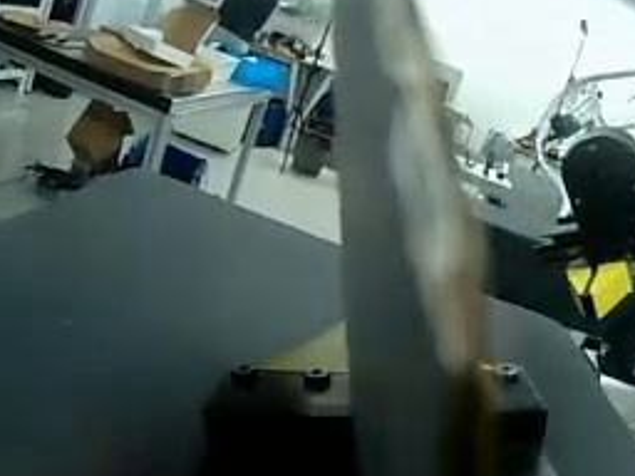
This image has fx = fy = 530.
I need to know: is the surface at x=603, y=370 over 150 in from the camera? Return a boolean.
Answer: false
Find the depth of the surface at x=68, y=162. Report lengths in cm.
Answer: 244 cm
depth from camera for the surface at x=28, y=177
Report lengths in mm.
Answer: 1937 mm
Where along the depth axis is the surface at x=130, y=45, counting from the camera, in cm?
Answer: 139 cm
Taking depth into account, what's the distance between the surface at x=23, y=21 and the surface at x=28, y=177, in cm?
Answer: 77 cm
